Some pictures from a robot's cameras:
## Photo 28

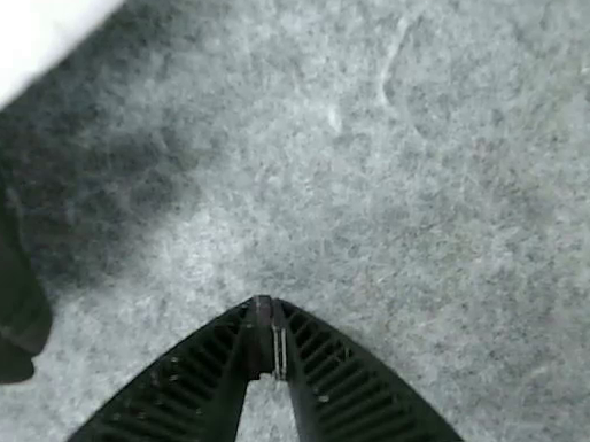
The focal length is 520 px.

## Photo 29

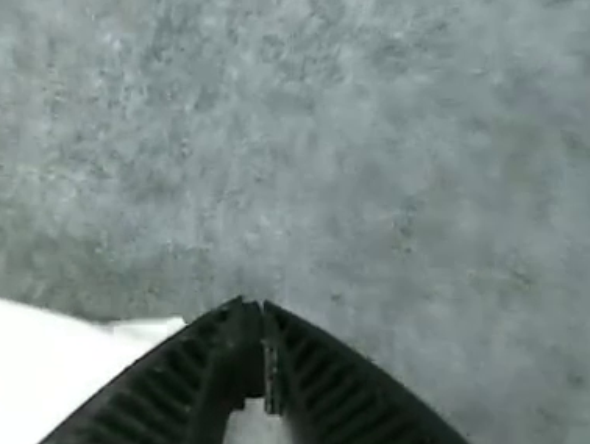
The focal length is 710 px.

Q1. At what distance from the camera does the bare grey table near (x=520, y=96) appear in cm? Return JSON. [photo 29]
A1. {"result_cm": 16.2}

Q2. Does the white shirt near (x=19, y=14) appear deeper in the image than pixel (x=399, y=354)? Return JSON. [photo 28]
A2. {"result": false}

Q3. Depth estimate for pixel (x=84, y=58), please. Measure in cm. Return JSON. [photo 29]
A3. {"result_cm": 14.8}

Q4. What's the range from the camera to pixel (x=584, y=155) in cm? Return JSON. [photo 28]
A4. {"result_cm": 11.8}

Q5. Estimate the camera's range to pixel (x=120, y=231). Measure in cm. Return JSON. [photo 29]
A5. {"result_cm": 15.4}

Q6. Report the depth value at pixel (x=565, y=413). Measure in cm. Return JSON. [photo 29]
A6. {"result_cm": 17.4}

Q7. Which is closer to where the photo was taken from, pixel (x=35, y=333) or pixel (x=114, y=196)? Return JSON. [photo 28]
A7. {"result": "pixel (x=35, y=333)"}

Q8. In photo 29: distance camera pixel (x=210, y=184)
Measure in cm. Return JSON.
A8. {"result_cm": 15.5}

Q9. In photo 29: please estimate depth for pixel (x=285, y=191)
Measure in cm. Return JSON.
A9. {"result_cm": 15.8}

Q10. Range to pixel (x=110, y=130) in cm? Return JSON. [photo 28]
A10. {"result_cm": 11.9}

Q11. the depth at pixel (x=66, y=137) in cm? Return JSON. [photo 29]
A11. {"result_cm": 15.0}

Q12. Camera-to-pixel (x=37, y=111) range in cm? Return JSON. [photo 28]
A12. {"result_cm": 11.8}

